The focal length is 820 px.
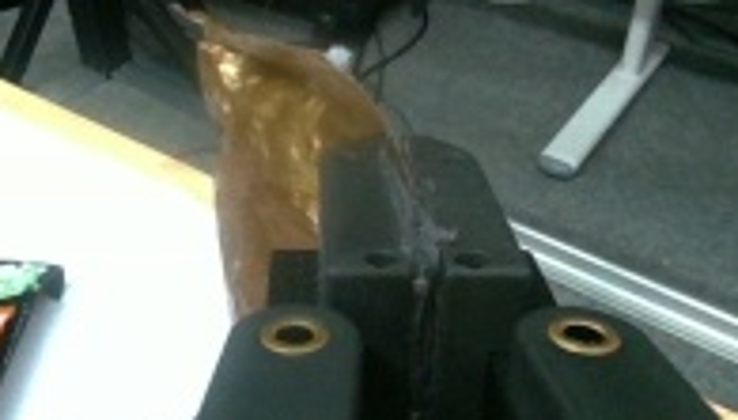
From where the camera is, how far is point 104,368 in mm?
414

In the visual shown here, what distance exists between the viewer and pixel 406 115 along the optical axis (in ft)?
5.383

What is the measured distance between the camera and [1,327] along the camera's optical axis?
0.403 metres

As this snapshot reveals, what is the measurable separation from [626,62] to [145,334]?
145.5cm

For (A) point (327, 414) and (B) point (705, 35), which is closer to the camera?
(A) point (327, 414)

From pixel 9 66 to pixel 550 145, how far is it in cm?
105.7

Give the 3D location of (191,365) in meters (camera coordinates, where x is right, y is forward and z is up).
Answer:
(-0.092, 0.418, -0.079)

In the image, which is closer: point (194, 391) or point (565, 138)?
point (194, 391)

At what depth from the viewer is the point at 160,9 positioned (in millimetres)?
1591

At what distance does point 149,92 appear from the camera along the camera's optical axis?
1.686 m

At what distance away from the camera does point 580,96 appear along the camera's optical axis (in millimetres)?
1697

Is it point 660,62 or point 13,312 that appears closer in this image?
point 13,312

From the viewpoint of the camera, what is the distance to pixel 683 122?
163.0 cm

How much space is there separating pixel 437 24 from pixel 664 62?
1.624 ft

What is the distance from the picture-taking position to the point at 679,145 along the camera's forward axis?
1585mm

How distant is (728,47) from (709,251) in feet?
2.168

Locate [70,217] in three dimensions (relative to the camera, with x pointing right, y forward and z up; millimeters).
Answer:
(-185, 495, -5)
